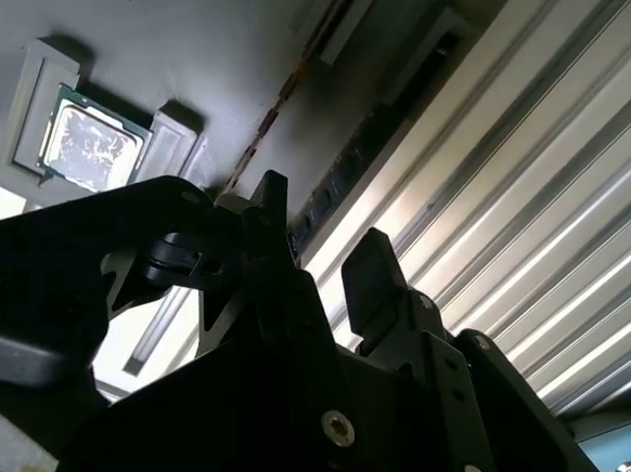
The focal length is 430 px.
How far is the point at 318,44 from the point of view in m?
0.145

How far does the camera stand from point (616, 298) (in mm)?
231

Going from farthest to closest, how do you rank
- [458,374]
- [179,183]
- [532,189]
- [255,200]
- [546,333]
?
[546,333]
[532,189]
[255,200]
[179,183]
[458,374]

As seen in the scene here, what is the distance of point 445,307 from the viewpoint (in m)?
0.232

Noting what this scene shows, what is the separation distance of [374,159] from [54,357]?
0.128 metres

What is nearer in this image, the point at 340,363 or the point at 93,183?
the point at 340,363

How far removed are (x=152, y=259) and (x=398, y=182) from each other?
0.129m

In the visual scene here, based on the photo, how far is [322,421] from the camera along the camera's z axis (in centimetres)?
6.2

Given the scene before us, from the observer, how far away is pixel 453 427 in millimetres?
71

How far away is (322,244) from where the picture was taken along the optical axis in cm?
21.0

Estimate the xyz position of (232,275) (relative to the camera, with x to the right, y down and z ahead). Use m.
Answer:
(-0.021, 0.010, 0.108)

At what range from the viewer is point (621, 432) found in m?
0.244

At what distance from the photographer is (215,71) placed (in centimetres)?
16.4

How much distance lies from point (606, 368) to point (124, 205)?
28.5 cm

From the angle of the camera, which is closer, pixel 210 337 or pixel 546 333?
pixel 210 337

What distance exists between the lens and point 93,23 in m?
0.154

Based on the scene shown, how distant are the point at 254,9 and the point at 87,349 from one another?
0.135m

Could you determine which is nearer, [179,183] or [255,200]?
[179,183]

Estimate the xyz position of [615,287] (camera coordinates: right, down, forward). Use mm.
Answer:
(158, 27, 227)

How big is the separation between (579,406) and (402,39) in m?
0.252

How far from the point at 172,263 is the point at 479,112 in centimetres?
14.4

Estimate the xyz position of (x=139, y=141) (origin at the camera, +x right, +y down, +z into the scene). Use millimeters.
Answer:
(-69, -37, 165)

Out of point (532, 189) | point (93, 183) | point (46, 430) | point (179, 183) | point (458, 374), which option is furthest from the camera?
point (532, 189)
